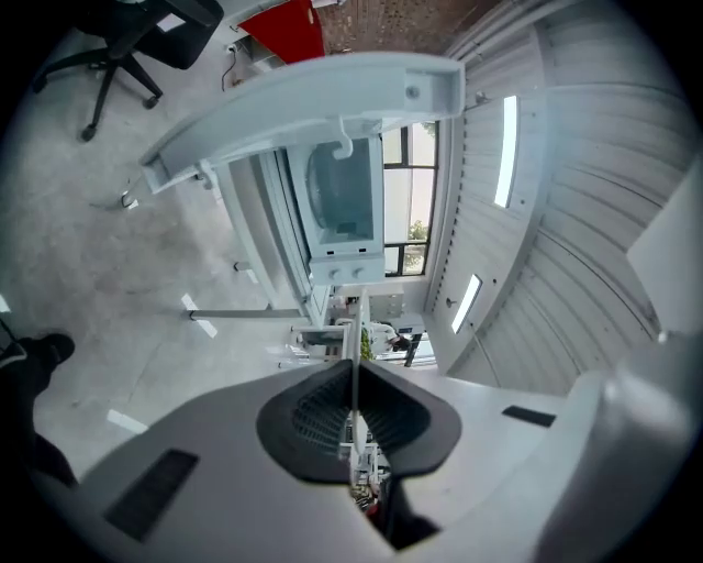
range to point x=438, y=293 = 159.1 in.
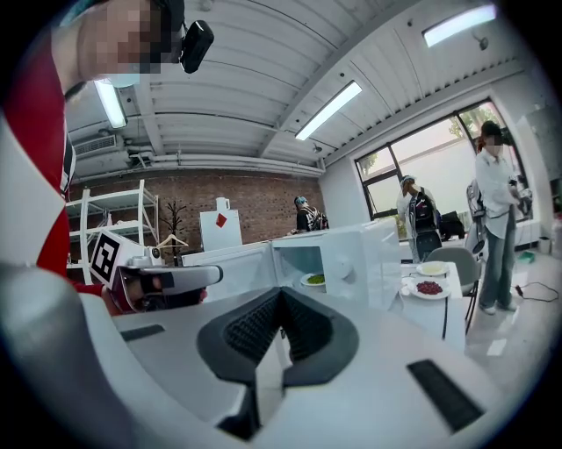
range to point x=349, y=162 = 113.3 in.
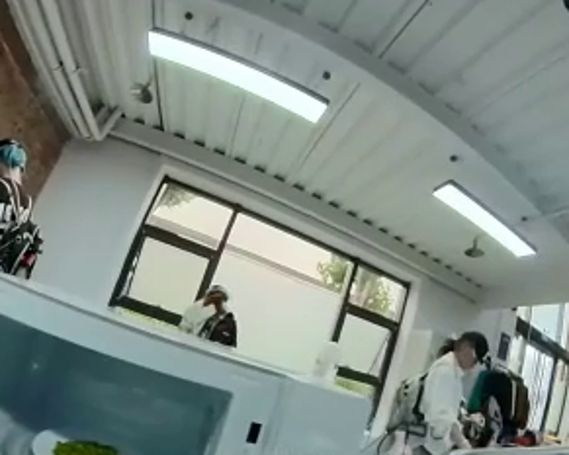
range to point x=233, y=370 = 9.7 in.
